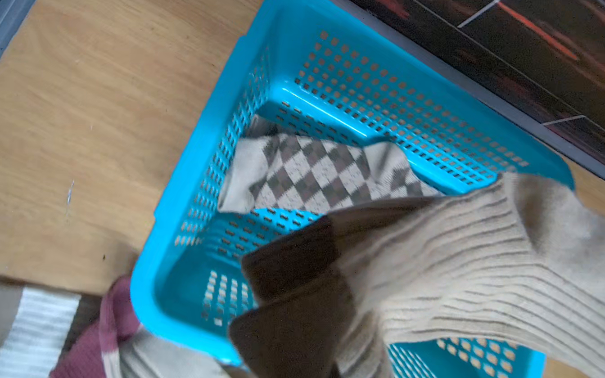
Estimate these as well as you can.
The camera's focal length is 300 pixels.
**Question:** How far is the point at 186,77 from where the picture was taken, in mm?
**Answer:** 310 millimetres

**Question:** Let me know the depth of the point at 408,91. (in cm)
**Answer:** 29.7 centimetres

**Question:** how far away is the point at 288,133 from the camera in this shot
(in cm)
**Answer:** 32.8 centimetres

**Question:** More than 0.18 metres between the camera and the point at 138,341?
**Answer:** Yes

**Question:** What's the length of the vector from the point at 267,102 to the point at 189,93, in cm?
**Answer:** 8.3 centimetres

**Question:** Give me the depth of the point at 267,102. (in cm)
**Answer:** 33.3 centimetres

